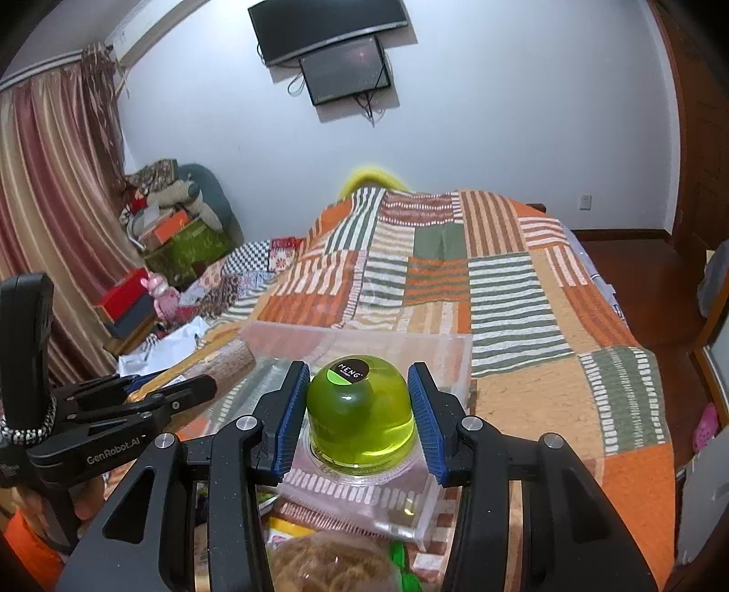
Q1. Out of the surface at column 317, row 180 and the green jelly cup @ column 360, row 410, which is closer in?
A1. the green jelly cup @ column 360, row 410

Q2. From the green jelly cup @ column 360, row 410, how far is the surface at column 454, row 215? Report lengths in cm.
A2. 58.2 centimeters

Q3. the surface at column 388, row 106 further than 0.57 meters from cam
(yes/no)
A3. yes

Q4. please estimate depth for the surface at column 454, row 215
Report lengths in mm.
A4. 582 millimeters

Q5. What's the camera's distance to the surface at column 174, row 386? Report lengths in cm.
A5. 14.4 centimeters

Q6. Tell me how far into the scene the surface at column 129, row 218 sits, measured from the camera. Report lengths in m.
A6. 1.400 meters

